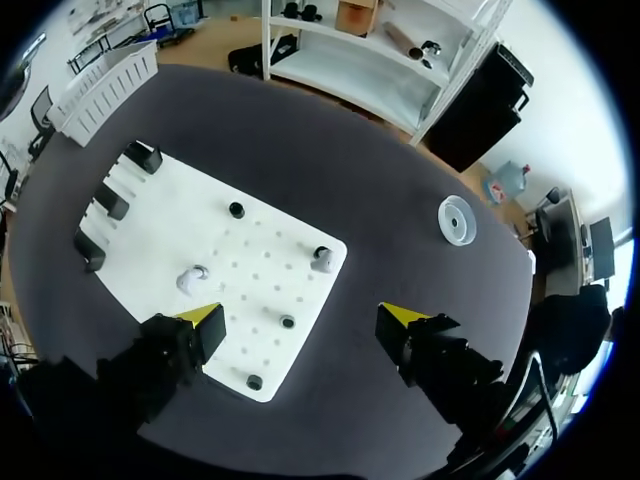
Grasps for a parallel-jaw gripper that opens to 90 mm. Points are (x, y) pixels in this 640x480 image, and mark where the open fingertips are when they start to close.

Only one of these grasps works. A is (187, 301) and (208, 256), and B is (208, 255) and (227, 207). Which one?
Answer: A

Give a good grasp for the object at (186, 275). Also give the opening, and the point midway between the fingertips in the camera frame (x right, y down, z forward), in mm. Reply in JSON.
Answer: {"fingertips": [[181, 271], [214, 286]], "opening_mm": 32, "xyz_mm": [-88, 37, 150]}

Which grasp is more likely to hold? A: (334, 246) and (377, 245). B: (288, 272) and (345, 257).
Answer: B

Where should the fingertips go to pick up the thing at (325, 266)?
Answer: [[295, 263], [338, 266]]

